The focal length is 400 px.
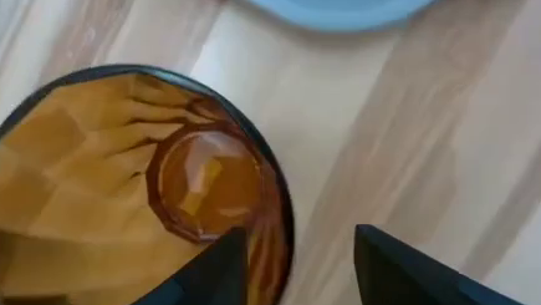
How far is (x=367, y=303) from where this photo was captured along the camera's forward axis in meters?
0.094

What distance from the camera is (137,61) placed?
0.724ft

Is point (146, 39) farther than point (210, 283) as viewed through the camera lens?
Yes

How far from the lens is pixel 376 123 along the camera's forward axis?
21.8 cm

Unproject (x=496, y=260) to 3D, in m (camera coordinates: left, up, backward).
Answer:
(-0.125, -0.060, -0.219)

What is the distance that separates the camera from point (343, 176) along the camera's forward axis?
0.721 feet

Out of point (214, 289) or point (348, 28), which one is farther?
point (348, 28)

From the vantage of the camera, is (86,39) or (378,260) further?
(86,39)

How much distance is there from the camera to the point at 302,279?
0.224 meters

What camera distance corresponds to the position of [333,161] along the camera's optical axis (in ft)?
0.721

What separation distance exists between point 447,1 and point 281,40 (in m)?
0.088

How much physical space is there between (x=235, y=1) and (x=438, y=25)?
0.107 meters

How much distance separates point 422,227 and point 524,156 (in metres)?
0.065

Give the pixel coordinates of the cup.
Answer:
(131, 188)

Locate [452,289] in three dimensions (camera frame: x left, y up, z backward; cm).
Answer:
(-3.1, -2.4, -6.9)

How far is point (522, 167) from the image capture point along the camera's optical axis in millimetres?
216

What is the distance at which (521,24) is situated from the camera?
213 millimetres

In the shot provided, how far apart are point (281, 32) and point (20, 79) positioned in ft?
0.482
